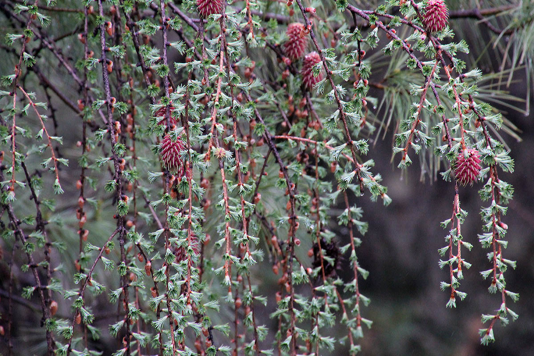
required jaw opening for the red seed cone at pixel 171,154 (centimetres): 2
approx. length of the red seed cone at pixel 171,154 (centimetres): 3
